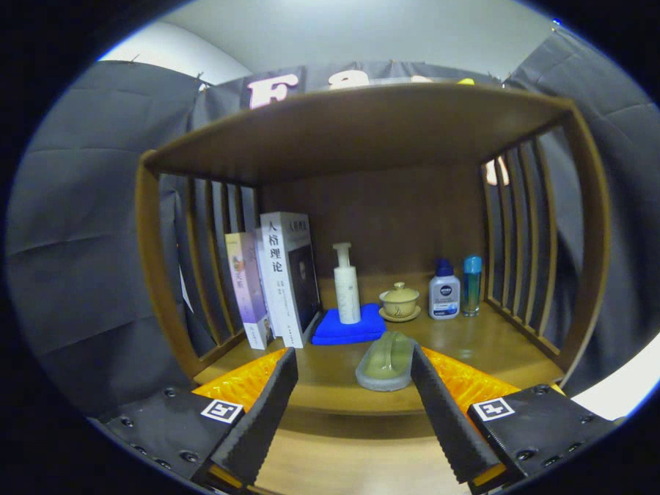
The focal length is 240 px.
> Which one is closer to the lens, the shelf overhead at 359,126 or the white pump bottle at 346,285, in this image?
shelf overhead
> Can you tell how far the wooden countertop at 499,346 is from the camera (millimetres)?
275
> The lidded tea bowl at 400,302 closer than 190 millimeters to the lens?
No.
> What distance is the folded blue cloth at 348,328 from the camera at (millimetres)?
407
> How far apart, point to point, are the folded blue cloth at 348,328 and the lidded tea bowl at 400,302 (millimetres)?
113
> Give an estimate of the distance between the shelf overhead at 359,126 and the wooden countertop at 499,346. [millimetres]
421
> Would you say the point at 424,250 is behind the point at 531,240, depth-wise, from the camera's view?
Yes.
